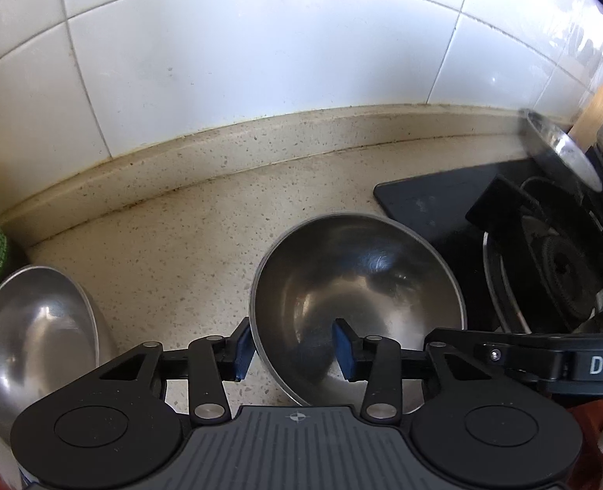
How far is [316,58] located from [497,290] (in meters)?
0.238

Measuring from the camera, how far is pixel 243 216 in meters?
0.226

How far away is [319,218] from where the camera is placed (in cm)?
16.0

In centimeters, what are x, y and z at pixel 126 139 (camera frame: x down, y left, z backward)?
(-8.3, 13.4, -18.6)

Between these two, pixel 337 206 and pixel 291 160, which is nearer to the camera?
pixel 337 206

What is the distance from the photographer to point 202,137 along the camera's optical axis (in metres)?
0.212

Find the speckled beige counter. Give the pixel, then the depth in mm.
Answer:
(173,247), 203 mm

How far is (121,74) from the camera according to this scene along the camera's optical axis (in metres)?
0.143

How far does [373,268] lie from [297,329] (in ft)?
0.191

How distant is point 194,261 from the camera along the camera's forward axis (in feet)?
0.655

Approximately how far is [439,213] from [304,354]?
7.10 inches

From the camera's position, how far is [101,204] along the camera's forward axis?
0.663ft

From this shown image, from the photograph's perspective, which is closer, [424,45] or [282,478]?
[282,478]

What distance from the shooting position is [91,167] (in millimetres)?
186

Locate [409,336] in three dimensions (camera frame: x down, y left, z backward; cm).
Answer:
(5.2, -6.3, -15.6)

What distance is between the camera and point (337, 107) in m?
0.252

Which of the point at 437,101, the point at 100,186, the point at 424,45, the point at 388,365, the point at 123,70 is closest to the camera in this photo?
the point at 388,365

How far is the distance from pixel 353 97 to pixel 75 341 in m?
0.307
